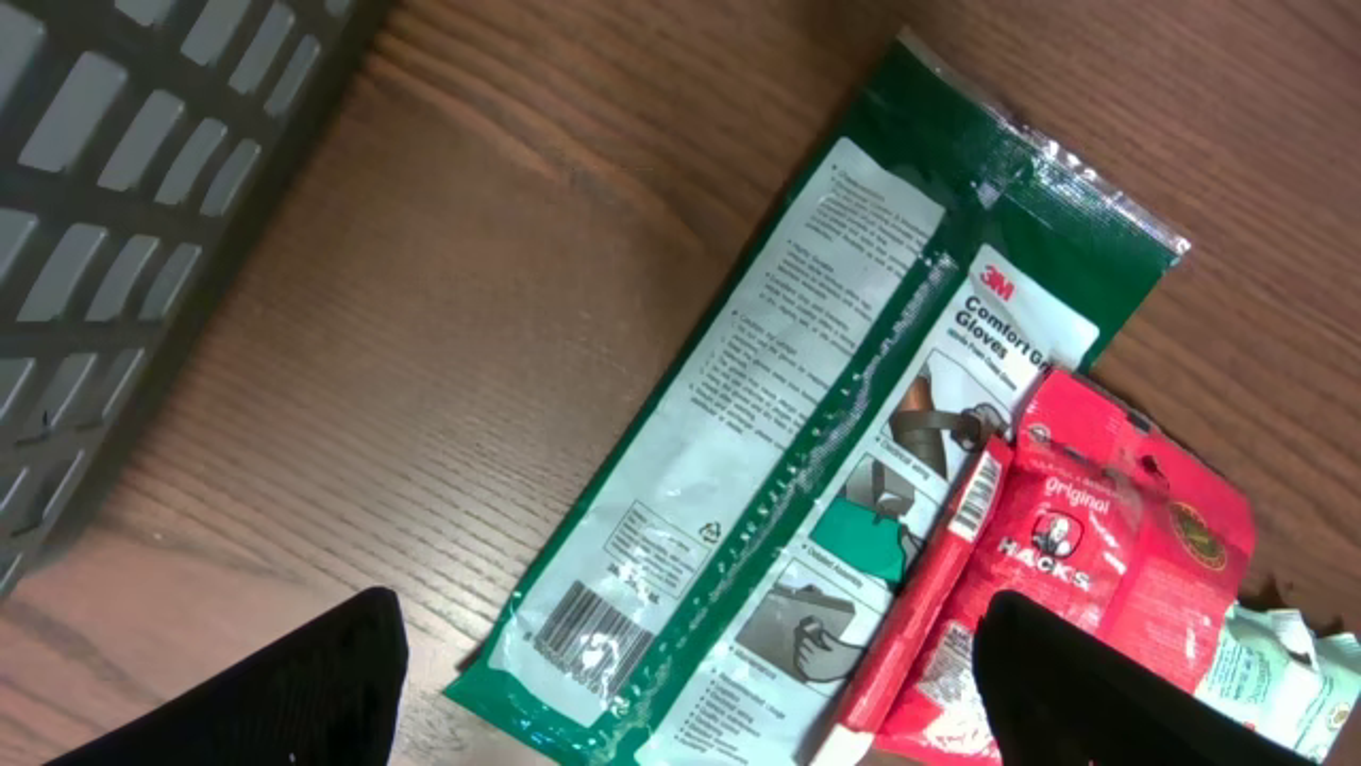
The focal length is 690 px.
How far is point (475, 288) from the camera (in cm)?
26.5
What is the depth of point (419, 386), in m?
0.264
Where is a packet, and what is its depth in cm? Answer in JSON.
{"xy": [1117, 541], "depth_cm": 25.0}
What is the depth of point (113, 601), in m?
0.259
